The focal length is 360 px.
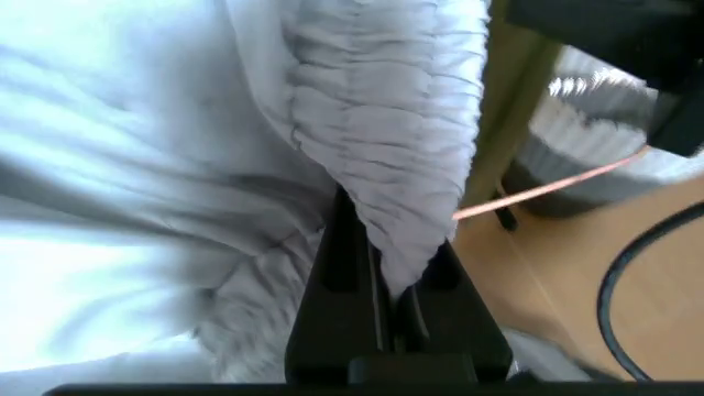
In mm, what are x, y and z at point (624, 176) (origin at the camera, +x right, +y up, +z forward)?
(651, 58, 833)

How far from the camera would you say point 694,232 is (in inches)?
34.08

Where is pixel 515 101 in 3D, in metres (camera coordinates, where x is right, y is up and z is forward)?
(0.246, 0.146, 0.523)

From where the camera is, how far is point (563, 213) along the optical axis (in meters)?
0.989

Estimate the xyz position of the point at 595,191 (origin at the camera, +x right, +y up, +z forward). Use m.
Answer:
(0.643, 0.024, 0.920)

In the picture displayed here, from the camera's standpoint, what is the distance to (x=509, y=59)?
461 mm

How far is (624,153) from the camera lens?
78.0 cm

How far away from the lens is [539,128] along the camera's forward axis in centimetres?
88.7

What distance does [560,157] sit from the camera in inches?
35.44

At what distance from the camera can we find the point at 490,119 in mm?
564

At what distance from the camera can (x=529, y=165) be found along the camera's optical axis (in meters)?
1.019

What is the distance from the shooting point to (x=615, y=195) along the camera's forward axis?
92.1 cm
